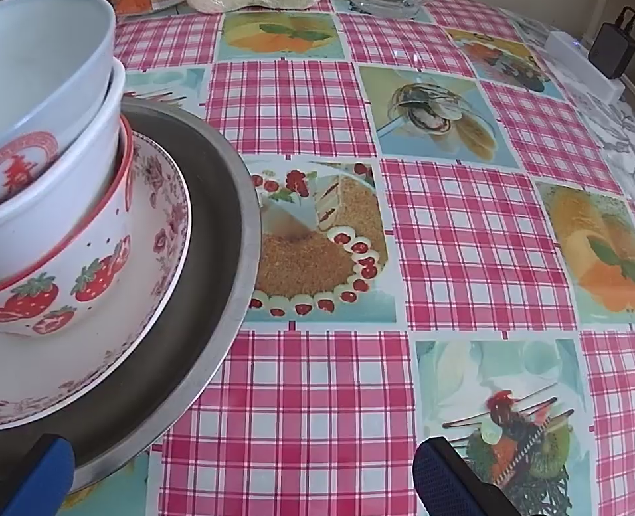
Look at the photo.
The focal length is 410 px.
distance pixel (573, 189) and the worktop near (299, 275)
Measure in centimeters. 24.5 centimeters
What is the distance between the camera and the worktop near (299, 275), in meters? 0.222 meters
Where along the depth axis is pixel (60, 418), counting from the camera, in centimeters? 12.0 centimeters
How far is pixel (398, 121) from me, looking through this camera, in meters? 0.301 meters
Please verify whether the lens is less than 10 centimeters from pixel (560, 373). No
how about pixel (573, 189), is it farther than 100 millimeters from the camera Yes
